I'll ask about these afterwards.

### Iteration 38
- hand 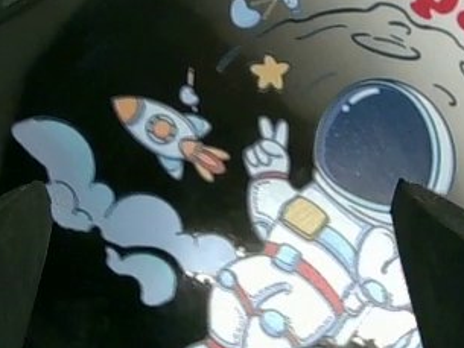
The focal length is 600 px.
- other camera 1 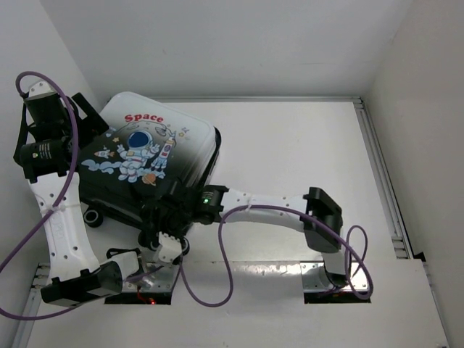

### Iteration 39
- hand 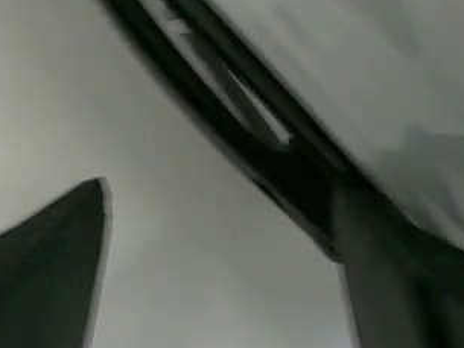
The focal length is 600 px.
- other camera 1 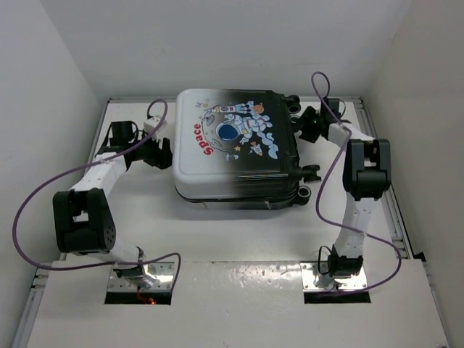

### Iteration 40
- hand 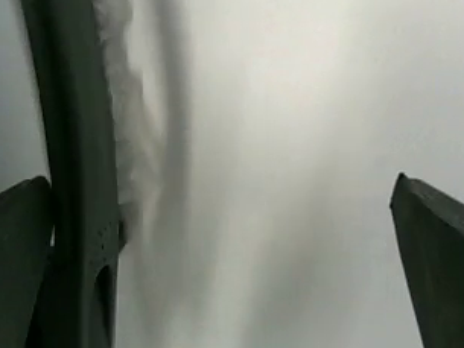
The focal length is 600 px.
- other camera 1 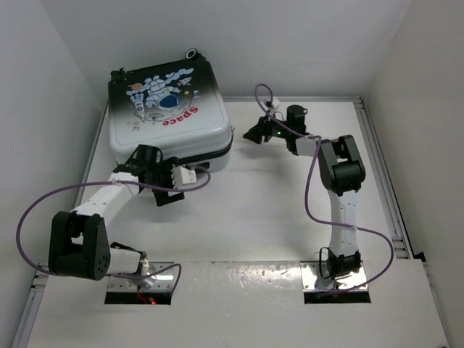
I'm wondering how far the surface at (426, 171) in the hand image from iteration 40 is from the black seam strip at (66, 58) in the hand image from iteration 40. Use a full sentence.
The Euclidean distance from the black seam strip at (66, 58) in the hand image from iteration 40 to the surface at (426, 171) in the hand image from iteration 40 measures 128 mm.
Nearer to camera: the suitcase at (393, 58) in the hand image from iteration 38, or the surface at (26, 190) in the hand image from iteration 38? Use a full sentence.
The nearer to the camera, of the suitcase at (393, 58) in the hand image from iteration 38 and the surface at (26, 190) in the hand image from iteration 38, is the surface at (26, 190) in the hand image from iteration 38.
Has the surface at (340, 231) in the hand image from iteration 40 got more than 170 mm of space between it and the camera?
Yes
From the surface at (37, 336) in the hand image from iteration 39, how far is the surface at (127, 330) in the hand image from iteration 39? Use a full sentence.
Measured point to point, the surface at (37, 336) in the hand image from iteration 39 and the surface at (127, 330) in the hand image from iteration 39 are 167 mm apart.
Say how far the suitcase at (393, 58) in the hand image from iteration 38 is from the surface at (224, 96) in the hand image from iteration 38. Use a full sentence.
The direct distance between the suitcase at (393, 58) in the hand image from iteration 38 and the surface at (224, 96) in the hand image from iteration 38 works out to 92 mm.
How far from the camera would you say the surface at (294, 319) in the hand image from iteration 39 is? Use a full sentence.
Relative to the camera, the surface at (294, 319) in the hand image from iteration 39 sits at a depth of 283 mm.
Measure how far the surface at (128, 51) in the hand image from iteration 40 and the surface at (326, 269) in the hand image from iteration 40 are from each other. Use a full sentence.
Going straight from the surface at (128, 51) in the hand image from iteration 40 to the surface at (326, 269) in the hand image from iteration 40 covers 111 mm.
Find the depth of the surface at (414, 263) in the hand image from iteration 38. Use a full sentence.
The range from the camera to the surface at (414, 263) in the hand image from iteration 38 is 132 mm.
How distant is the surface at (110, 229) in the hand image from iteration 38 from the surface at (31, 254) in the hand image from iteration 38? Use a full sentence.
From the surface at (31, 254) in the hand image from iteration 38 to the surface at (110, 229) in the hand image from iteration 38 it is 136 mm.
